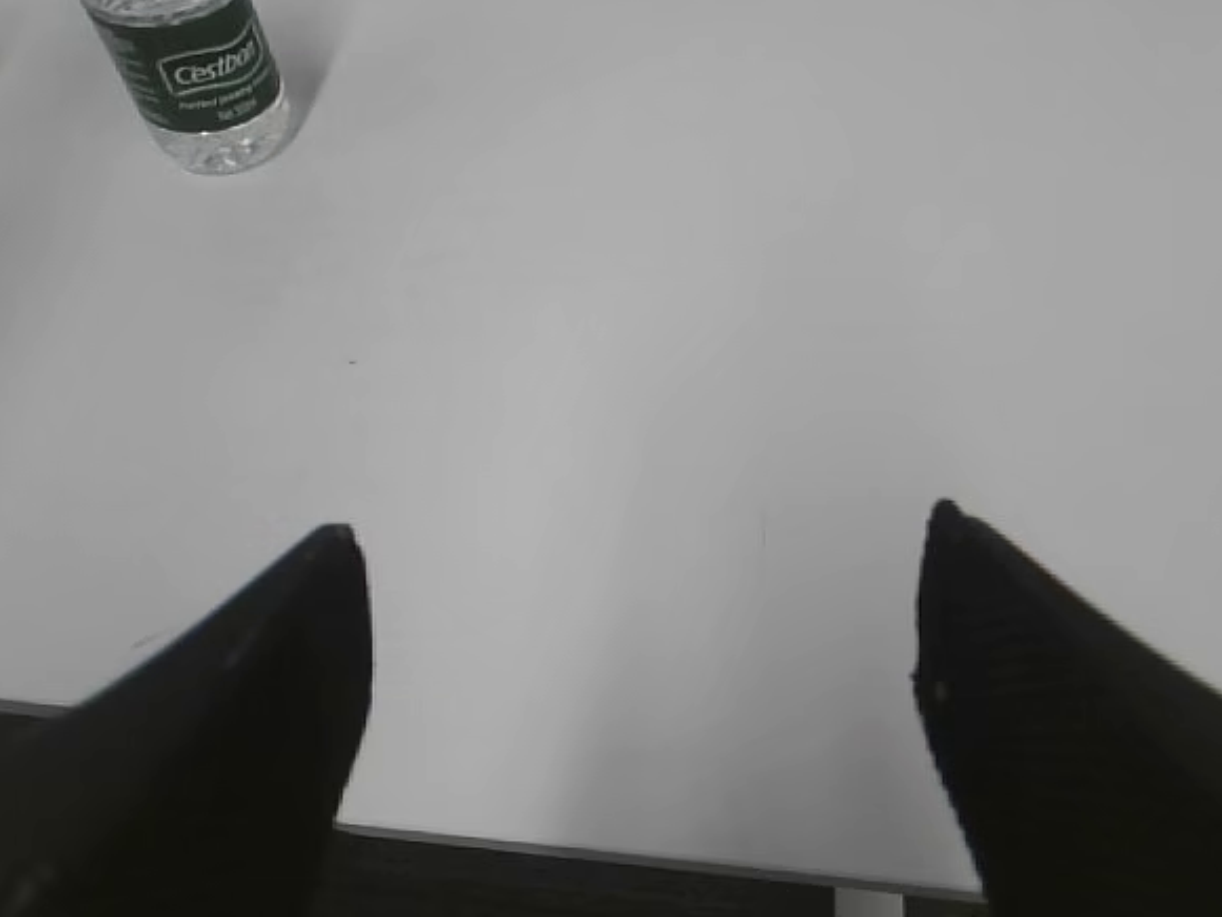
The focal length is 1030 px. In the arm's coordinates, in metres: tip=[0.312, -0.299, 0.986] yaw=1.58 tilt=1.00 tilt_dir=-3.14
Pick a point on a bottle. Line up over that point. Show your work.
Bottle: pixel (192, 51)
Spot straight below the gripper: (627, 867)
Offset right in the picture ≈ -0.168 m
Offset up in the picture ≈ 0.283 m
Picture right, in the arm's axes = (cos(yaw), sin(yaw)) = (cos(1.58), sin(1.58)) = (-0.009, 1.000)
Picture up, in the arm's axes = (-sin(yaw), cos(yaw)) = (-1.000, -0.009)
Move = offset right × picture right + offset up × picture up = -0.168 × (-0.009, 1.000) + 0.283 × (-1.000, -0.009) = (-0.281, -0.171) m
New position = tip + move = (0.312, -0.299) + (-0.281, -0.171) = (0.031, -0.470) m
Distance to move = √((-0.281)² + (-0.171)²) = 0.329 m
Already lined up (within 0.02 m)? 0.329 ≥ 0.02, so no
